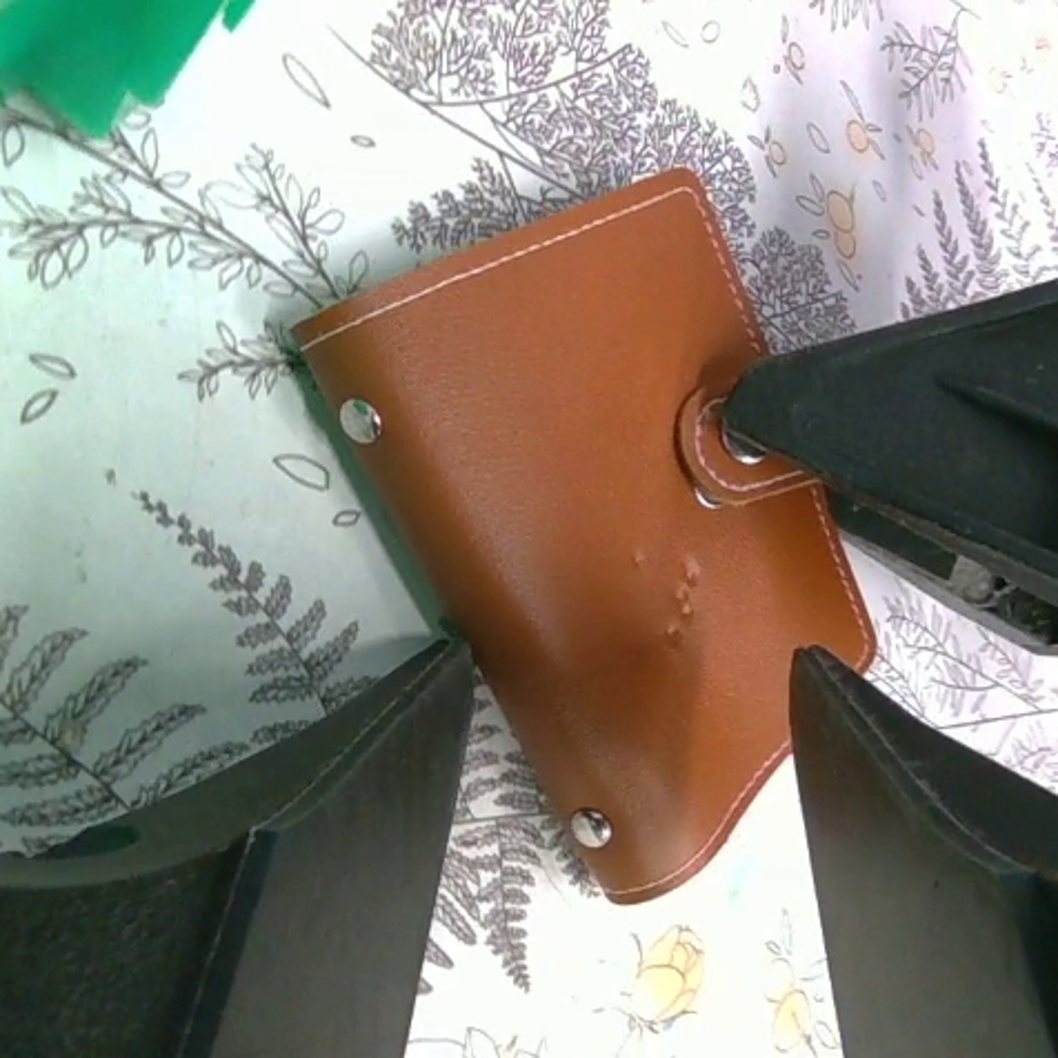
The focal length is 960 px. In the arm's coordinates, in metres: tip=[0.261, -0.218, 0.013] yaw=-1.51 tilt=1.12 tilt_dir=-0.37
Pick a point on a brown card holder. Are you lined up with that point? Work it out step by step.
Brown card holder: at (634, 565)
Spot straight below the gripper: (612, 662)
Error right in the picture ≈ 0.005 m
Error up in the picture ≈ 0.016 m
Picture right, in the arm's axes = (cos(yaw), sin(yaw)) = (cos(-1.51), sin(-1.51)) = (0.061, -0.998)
Picture up, in the arm's axes = (-sin(yaw), cos(yaw)) = (0.998, 0.061)
Move = error right * picture right + error up * picture up = 0.005 * (0.061, -0.998) + 0.016 * (0.998, 0.061) = (0.016, -0.004) m
New position = tip + move = (0.261, -0.218) + (0.016, -0.004) = (0.277, -0.222) m
Distance to move = sqrt(0.016^2 + (-0.004)^2) = 0.016 m
Lined up (within 0.02 m)? 0.016 < 0.02, so yes
